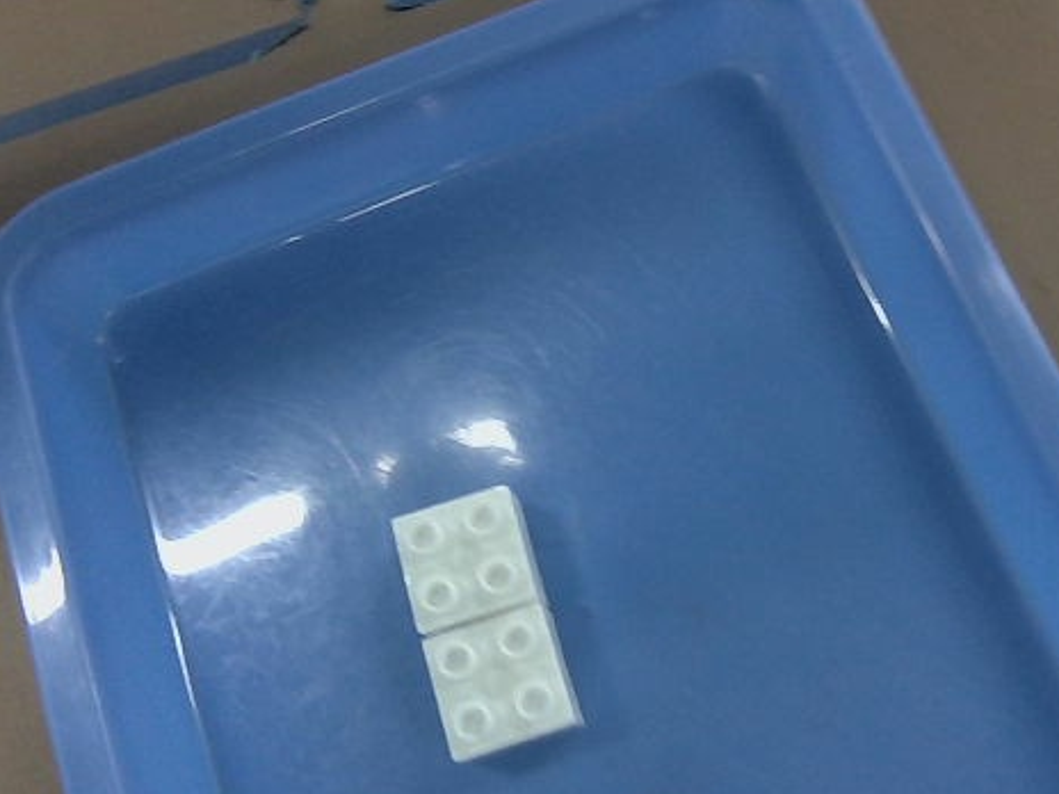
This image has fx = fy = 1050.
Operator: In the image, is the blue tray at x=631, y=254 up or down from the block at x=498, y=671?
Robot: Up.
Operator: Quick check: is the small white four-stud plastic brick at x=473, y=585 more than 0.014 m wide? (Y/N)
Robot: Y.
Operator: Robot gripper fingers open to 0.05 m: is the block at x=498, y=671 too wide to fit between them? (Y/N)
Robot: N.
